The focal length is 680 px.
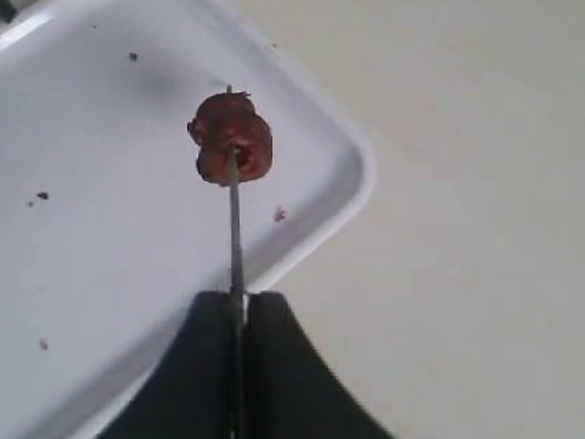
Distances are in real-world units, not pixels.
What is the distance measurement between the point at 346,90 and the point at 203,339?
0.263 meters

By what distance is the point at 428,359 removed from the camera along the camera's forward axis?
301 millimetres

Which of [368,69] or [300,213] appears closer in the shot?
[300,213]

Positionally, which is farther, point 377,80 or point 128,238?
point 377,80

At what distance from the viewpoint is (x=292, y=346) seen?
98mm

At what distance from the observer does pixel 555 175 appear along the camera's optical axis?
335 millimetres

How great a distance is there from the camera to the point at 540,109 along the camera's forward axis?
1.141 feet

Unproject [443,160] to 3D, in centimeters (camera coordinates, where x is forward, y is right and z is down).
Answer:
(33.4, 7.3, -2.9)

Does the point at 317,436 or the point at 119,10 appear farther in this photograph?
the point at 119,10

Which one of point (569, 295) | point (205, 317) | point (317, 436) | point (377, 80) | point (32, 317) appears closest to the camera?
point (317, 436)

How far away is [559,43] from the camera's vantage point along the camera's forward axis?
363mm

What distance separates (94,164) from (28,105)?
0.049 metres

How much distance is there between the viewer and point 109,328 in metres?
0.293

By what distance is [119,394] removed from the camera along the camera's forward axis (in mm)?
280

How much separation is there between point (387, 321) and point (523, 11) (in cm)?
18.7

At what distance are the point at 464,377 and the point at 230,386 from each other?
0.223m

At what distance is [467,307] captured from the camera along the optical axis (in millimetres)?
310

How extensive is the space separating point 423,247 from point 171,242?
11.5 centimetres

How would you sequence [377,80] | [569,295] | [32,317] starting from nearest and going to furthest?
[32,317] → [569,295] → [377,80]

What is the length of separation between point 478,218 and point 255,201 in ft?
0.339

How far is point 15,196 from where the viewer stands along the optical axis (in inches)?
12.19

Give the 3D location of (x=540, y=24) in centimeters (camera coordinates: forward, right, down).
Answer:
(36.7, 13.1, -10.4)

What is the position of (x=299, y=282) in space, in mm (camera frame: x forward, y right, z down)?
(307, 3, 28)
